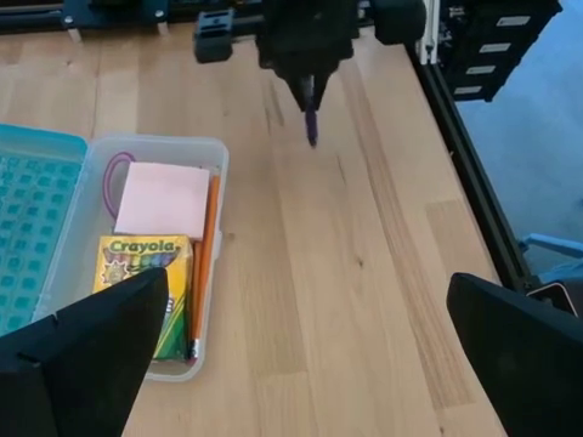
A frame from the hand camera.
### If an object at the centre and the pink notepad were listed from left to right, would the pink notepad be listed after or before the centre object?
before

### Would the yellow-green crayon box at pixel (130, 254) be right of centre in a horizontally flipped copy of this image?
yes

### Drag the pink notepad horizontally toward the nearest side edge of the frame. Which of its sides is at the back, right or left?
right

